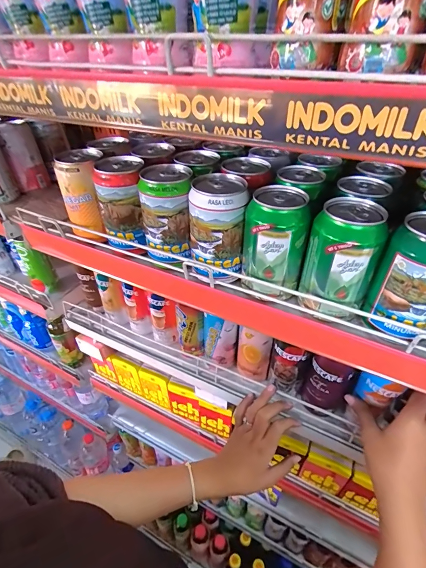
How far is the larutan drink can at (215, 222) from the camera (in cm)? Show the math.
Edges: (224, 173), (212, 268)
Actual span ≈ 10.9 cm
Span in pixels = √((224 − 212)² + (268 − 173)²) = 96 px
Focal length ≈ 310 px
Depth = focal length × actual span ÷ span in pixels = 310 × 10.9 ÷ 96 = 35.2 cm
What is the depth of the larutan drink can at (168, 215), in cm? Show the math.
Edges: (165, 164), (162, 262)
Actual span ≈ 11.9 cm
Span in pixels = √((165 − 162)² + (262 − 164)²) = 98 px
Depth = focal length × actual span ÷ span in pixels = 310 × 11.9 ÷ 98 = 37.6 cm
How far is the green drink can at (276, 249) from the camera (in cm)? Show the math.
Edges: (282, 185), (269, 296)
Actual span ≈ 11.8 cm
Span in pixels = √((282 − 269)² + (296 − 185)²) = 112 px
Depth = focal length × actual span ÷ span in pixels = 310 × 11.8 ÷ 112 = 32.7 cm
